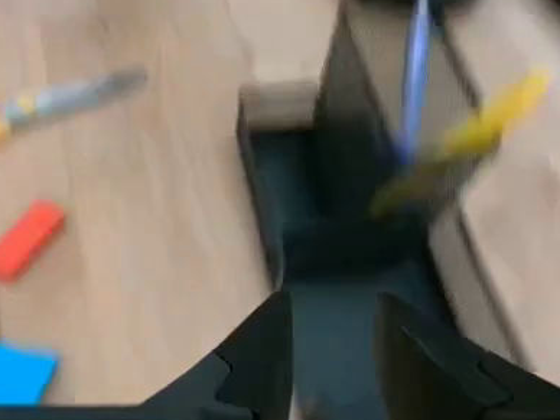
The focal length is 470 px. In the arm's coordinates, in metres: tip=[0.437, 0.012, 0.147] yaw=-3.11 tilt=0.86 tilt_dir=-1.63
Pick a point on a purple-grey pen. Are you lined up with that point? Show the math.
Purple-grey pen: pixel (419, 28)
Going straight down, the gripper lands at: (277, 401)
Error right in the image ≈ 0.069 m
Error up in the image ≈ 0.183 m
Image right, in the arm's axes = (cos(yaw), sin(yaw)) = (cos(-3.11), sin(-3.11)) = (-1.000, -0.032)
Image up, in the arm's axes = (-sin(yaw), cos(yaw)) = (0.032, -1.000)
Move = error right · image right + error up · image up = 0.069 · (-1.000, -0.032) + 0.183 · (0.032, -1.000) = (-0.063, -0.185) m
Goal = tip + move = (0.437, 0.012) + (-0.063, -0.185) = (0.374, -0.173) m
Length of the move = √((-0.063)² + (-0.185)²) = 0.195 m
Lined up (within 0.02 m)? 0.195 ≥ 0.02, so no
